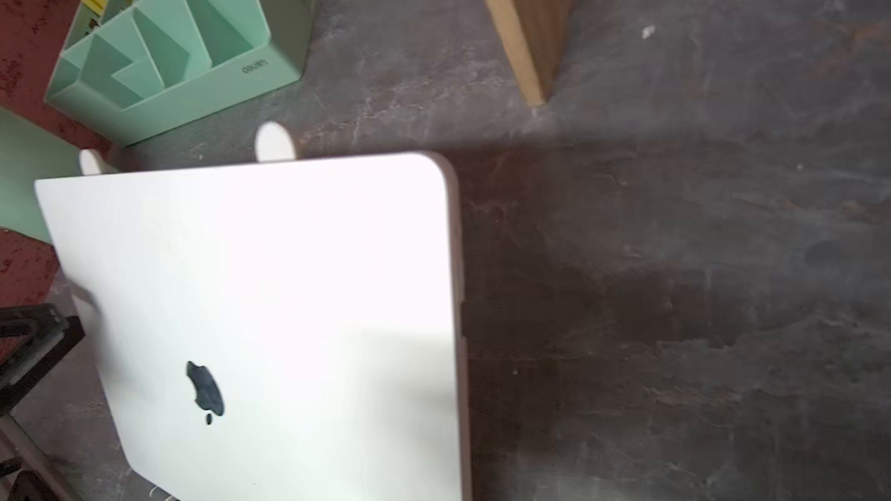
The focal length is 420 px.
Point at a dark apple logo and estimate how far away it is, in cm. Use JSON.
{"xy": [210, 402], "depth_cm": 23.0}
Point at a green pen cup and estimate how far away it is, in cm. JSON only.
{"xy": [2, 151], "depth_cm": 39.2}
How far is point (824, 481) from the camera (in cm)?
16.2
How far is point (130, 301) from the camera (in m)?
0.249
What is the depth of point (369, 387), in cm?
16.0
